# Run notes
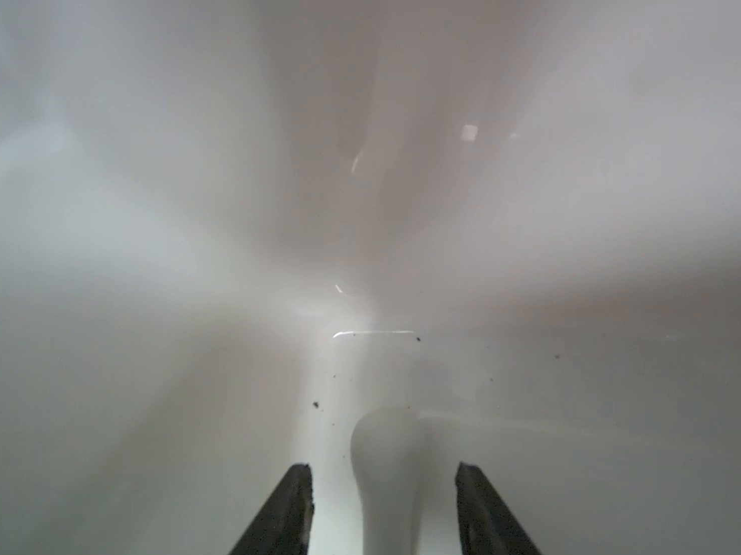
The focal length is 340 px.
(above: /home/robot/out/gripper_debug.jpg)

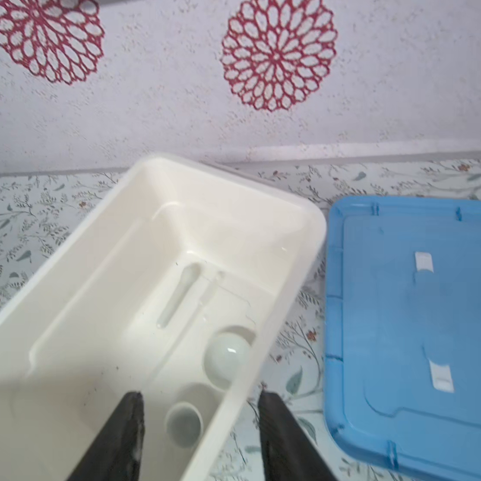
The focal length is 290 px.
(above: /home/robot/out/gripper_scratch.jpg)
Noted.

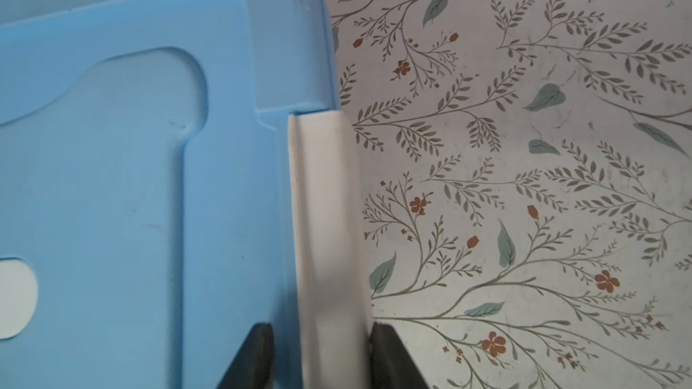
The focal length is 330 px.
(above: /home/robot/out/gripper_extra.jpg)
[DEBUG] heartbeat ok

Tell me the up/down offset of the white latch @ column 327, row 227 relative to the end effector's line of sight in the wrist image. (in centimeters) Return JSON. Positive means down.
{"down_cm": -2.7}
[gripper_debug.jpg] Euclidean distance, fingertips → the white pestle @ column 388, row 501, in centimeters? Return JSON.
{"answer_cm": 3.4}
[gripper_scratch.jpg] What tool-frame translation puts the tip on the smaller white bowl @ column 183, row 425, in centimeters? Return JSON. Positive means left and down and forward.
{"left_cm": 1.7, "down_cm": 22.7, "forward_cm": 14.2}
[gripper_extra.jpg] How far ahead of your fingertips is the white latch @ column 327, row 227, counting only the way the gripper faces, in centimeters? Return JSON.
{"answer_cm": 1.5}
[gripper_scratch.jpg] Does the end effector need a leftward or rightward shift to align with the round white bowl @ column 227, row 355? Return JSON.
{"answer": "right"}
